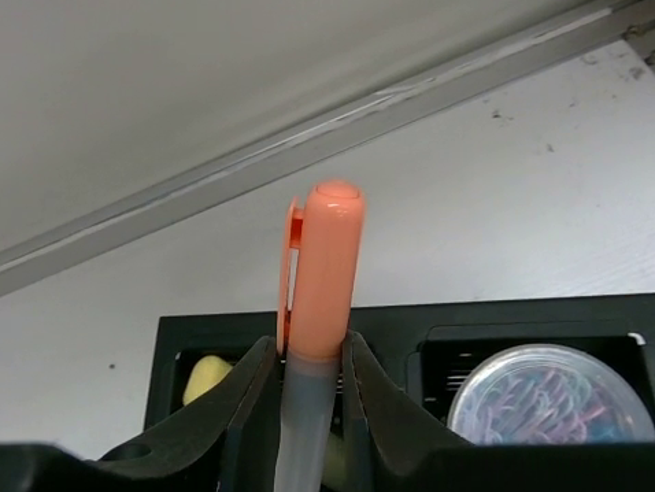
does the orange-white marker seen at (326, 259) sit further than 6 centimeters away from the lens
yes
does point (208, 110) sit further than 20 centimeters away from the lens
yes
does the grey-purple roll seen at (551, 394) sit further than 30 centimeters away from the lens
no
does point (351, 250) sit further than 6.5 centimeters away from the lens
yes
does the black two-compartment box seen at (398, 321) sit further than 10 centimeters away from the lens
yes
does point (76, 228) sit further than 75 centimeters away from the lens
no
